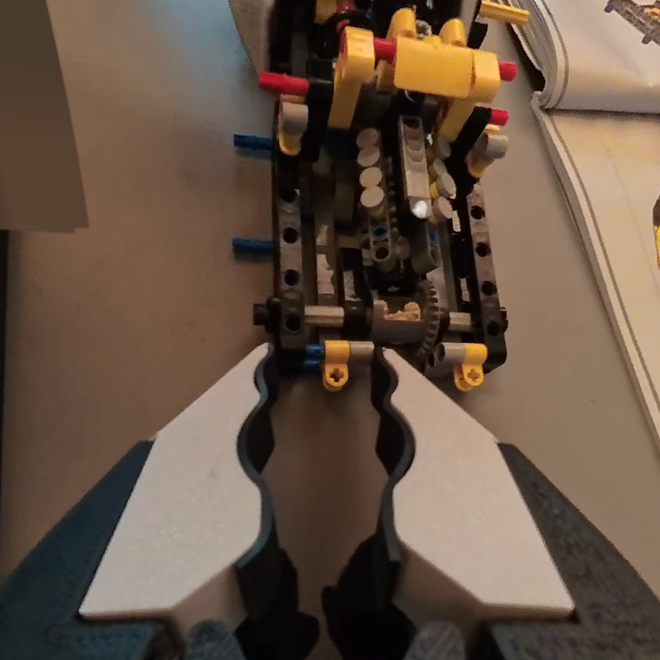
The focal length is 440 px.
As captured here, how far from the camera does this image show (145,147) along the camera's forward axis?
0.187 m

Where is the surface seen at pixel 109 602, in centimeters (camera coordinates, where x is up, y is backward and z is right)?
(-4.0, -5.8, -3.2)

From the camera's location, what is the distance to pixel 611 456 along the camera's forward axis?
0.179 meters

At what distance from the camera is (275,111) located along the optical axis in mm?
189

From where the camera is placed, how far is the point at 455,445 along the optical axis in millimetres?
90

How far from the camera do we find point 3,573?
11.7 cm

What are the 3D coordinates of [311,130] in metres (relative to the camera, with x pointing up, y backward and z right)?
(0.065, -0.161, -0.006)

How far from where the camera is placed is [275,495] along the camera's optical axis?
143 millimetres

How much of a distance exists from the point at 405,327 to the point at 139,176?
0.385 feet

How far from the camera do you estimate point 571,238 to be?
0.733ft

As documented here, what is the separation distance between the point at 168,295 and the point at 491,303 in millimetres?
117

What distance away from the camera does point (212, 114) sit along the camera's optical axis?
201 mm

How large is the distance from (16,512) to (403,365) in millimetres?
122

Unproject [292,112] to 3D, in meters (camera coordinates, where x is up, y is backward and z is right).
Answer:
(0.067, -0.152, -0.012)

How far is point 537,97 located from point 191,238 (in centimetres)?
19.5

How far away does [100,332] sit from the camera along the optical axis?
0.153 meters

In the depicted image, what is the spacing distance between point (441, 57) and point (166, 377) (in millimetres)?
130
